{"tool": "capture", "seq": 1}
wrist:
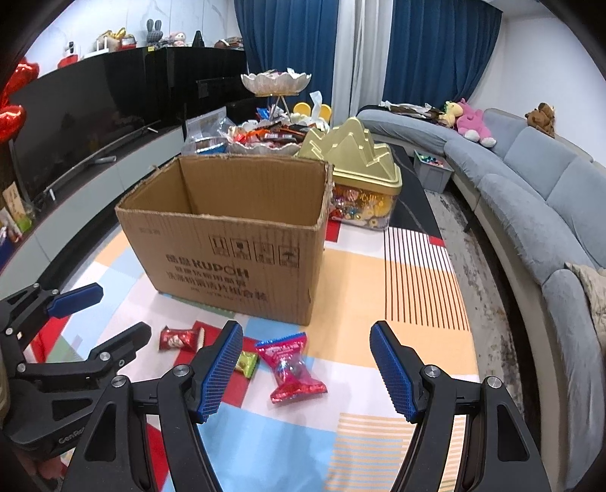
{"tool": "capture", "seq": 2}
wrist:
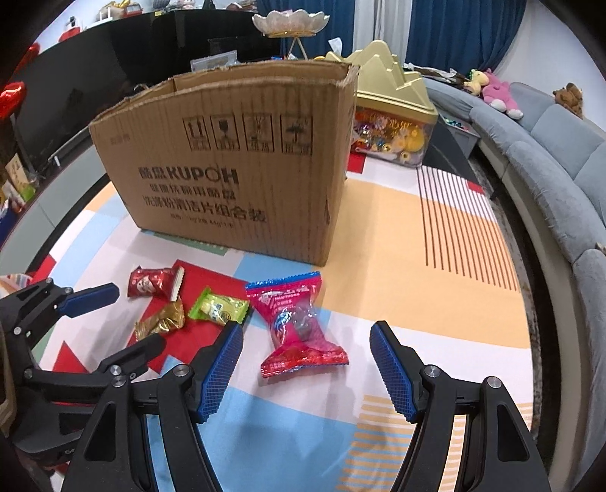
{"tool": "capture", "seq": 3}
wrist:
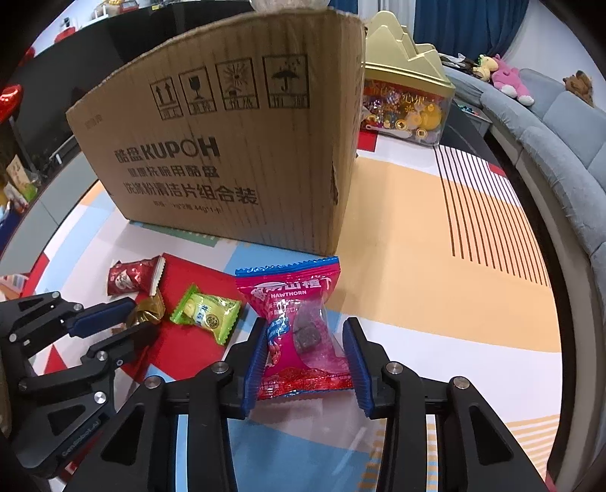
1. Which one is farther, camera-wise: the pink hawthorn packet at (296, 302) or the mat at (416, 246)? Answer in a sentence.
That would be the mat.
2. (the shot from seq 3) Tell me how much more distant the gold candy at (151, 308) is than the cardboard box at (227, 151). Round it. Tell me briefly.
Looks like 1 in.
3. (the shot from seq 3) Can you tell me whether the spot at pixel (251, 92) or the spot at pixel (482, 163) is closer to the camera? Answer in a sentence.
The nearer one is the spot at pixel (251, 92).
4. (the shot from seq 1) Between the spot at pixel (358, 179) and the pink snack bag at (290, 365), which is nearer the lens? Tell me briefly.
Closer: the pink snack bag at (290, 365)
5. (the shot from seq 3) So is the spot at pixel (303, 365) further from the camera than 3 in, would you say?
Yes
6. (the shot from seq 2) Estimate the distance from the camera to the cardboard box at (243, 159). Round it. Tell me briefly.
Maybe 5 in.
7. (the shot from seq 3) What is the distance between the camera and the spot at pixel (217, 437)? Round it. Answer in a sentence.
It's about 2 in away.
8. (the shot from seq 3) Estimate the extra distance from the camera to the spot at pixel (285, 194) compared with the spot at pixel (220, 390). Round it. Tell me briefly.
Roughly 2 in.
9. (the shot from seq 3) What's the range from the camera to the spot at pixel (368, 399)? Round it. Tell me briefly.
Looks like 3 in.
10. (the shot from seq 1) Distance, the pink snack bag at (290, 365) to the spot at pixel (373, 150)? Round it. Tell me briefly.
Just about 14 in.
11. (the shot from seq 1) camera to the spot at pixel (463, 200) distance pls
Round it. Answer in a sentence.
Its depth is about 56 in.
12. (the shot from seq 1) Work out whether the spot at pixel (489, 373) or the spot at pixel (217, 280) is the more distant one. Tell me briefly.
Looks like the spot at pixel (489, 373).
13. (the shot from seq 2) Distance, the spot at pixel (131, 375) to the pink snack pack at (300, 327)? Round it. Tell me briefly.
roughly 4 in
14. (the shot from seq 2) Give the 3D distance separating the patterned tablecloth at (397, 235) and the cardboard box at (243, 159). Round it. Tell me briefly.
About 7 in.
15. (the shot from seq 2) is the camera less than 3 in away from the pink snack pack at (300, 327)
No
